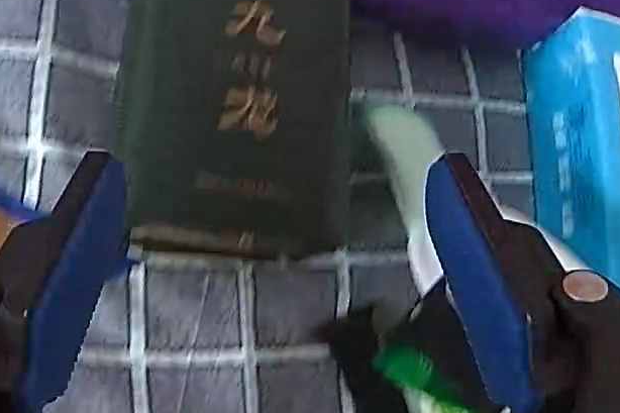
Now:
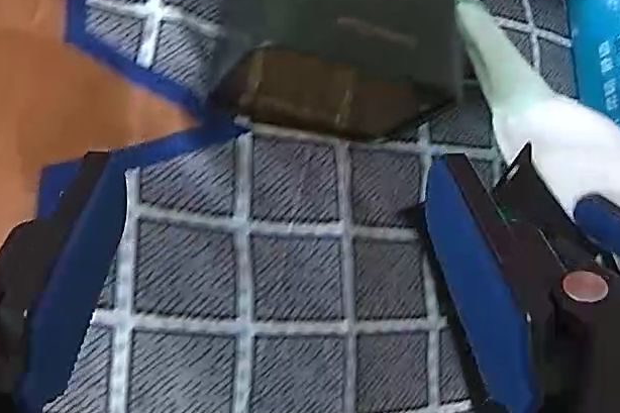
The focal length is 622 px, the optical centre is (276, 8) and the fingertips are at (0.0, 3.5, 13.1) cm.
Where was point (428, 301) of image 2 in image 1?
out of view
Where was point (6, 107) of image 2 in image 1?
out of view
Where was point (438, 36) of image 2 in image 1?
[320, 183]
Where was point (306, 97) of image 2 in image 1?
[197, 229]
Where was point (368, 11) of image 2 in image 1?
[235, 163]
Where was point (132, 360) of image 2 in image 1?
out of view
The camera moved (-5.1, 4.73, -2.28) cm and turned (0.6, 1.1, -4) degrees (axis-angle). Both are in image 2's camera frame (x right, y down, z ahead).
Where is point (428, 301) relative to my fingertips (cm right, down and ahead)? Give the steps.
Same point in image 1: out of view, so can't triangulate
Depth ≈ 23.4 cm
Right of the camera ≈ 6.3 cm
Down from the camera ≈ 12.3 cm
Offset = (right, down, depth) - fingertips = (6.3, 12.3, 23.4) - (0.0, 3.5, 13.1) = (6.3, 8.8, 10.3) cm
Between the fingers? no
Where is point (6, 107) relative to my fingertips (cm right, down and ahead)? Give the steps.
Same point in image 1: out of view, so can't triangulate
Depth ≈ 20.0 cm
Right of the camera ≈ -9.4 cm
Down from the camera ≈ 3.4 cm
Offset = (right, down, depth) - fingertips = (-9.4, 3.4, 20.0) - (0.0, 3.5, 13.1) = (-9.4, -0.1, 6.9) cm
Between the fingers? no
